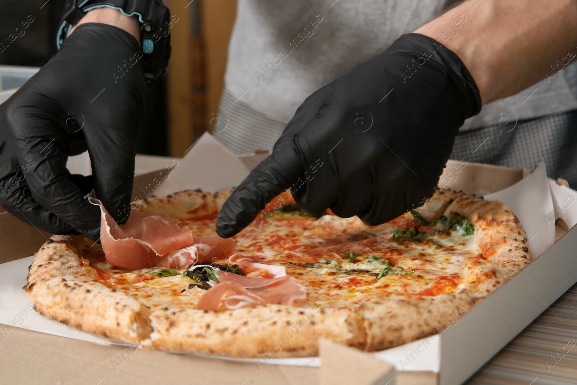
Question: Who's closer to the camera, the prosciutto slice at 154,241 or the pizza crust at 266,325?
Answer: pizza crust

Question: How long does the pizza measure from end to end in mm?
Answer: 319

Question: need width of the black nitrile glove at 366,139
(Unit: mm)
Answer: 89

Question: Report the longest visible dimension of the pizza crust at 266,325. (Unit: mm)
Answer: 276

